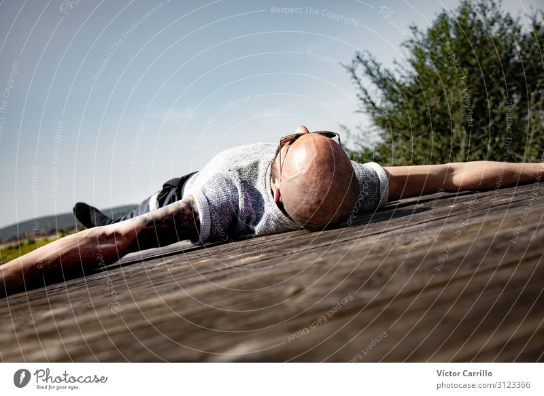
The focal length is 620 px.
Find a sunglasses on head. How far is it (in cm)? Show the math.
Location: (296, 137)
Edge pixels: (279, 152), (335, 132)
Size in the image = sqrt((335 - 279)**2 + (152 - 132)**2) = 59 px
Physical size ~ 13.4 cm
Distance = focal length * physical size / size in the image = 620 * 13.4 / 59 = 140.8 cm
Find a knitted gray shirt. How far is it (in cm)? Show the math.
Location: (253, 198)
Edge pixels: (183, 196), (387, 184)
Size in the image = sqrt((387 - 183)**2 + (196 - 184)**2) = 204 px
Physical size ~ 48.4 cm
Distance = focal length * physical size / size in the image = 620 * 48.4 / 204 = 147.1 cm
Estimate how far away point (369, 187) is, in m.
1.528
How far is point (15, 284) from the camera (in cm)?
113.3
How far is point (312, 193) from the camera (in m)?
1.283
